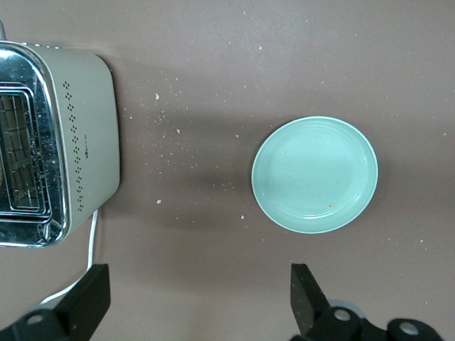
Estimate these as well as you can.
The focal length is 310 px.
[INFO] the toaster at (83, 151) left-right relation to gripper: left
[INFO] gripper advance to level with the toaster at (83, 151): 9.3 in
[INFO] tool-frame up/down offset to the toaster at (83, 151): 1.8 in up
